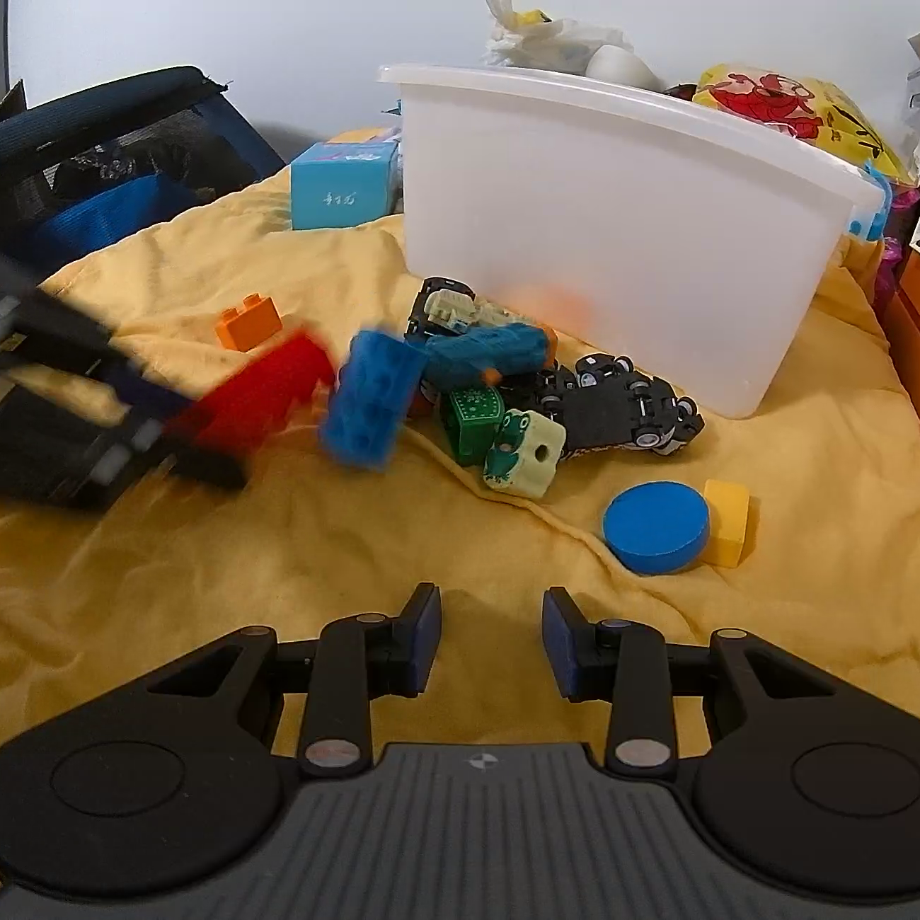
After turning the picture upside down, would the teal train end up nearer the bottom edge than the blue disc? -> Yes
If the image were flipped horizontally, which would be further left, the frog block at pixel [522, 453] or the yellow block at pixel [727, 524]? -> The yellow block
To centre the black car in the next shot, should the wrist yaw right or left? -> Right
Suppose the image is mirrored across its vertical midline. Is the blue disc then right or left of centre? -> Left
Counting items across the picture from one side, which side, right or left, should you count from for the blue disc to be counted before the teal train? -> Right
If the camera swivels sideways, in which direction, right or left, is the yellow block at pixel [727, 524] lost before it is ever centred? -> Left
